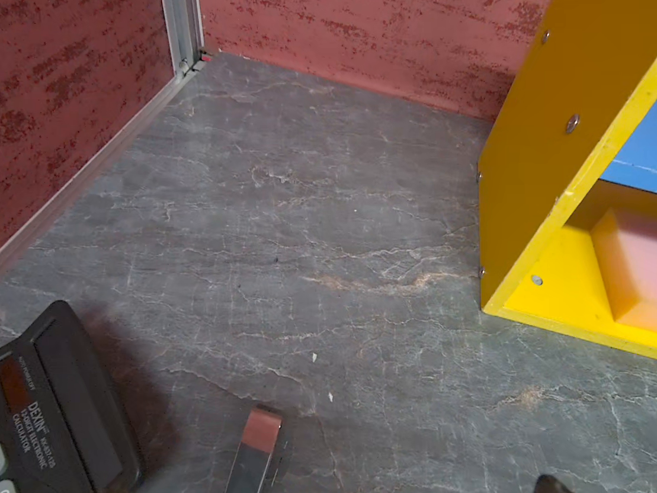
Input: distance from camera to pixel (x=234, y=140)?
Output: 42.7 cm
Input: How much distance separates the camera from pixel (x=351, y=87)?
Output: 52.9 cm
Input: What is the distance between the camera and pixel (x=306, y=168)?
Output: 41.3 cm
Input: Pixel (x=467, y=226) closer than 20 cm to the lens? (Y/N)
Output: N
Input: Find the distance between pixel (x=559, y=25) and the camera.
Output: 31.2 cm
